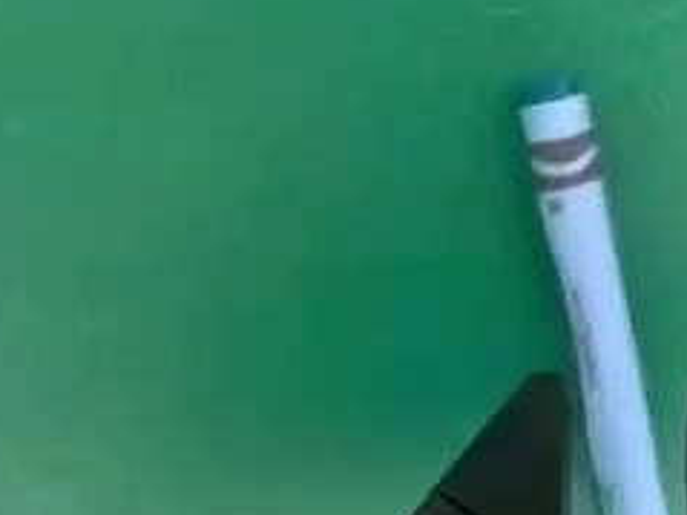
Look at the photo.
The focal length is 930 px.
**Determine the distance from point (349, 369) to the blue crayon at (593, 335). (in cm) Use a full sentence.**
A straight line from point (349, 369) to the blue crayon at (593, 335) would be 3.5 cm long.

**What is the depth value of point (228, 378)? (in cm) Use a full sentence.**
From the viewpoint of this photo, point (228, 378) is 13.7 cm away.

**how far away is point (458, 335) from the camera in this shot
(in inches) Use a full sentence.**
In this image, the depth of point (458, 335) is roughly 5.2 in.

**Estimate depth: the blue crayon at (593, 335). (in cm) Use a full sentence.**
Seen from the camera, the blue crayon at (593, 335) lies at a depth of 12.3 cm.

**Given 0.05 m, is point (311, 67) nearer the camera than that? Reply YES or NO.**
NO

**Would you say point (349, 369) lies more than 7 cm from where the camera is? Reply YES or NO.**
YES

